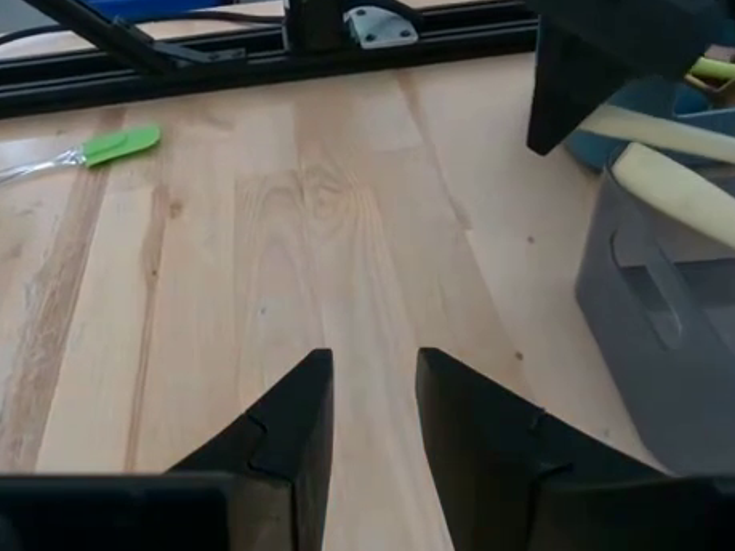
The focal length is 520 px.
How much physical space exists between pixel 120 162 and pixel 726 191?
374 millimetres

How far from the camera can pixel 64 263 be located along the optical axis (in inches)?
12.13

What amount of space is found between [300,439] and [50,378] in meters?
0.247

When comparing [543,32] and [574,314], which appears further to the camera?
[574,314]

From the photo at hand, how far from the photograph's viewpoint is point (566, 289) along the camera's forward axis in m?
0.293

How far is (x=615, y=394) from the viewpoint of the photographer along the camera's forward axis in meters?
0.251

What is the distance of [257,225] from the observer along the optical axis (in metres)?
0.330

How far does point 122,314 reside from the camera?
0.282 m

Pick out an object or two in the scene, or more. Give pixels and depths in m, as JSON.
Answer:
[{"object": "grey tub", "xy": [705, 325], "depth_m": 0.197}, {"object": "green spatula", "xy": [120, 144], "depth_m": 0.382}]

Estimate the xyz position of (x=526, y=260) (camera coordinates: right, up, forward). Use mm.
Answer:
(90, 9, 308)

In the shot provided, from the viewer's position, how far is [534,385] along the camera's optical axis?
254 millimetres

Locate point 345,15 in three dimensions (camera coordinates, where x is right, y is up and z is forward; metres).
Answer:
(-0.021, 0.225, 0.449)

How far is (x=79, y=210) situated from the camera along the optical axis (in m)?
0.341

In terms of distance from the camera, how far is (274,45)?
0.460 meters

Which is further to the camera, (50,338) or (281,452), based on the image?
(50,338)

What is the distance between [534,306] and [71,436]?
24.3cm

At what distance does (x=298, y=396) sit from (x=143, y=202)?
1.019 ft

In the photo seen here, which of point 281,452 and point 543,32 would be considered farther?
point 543,32
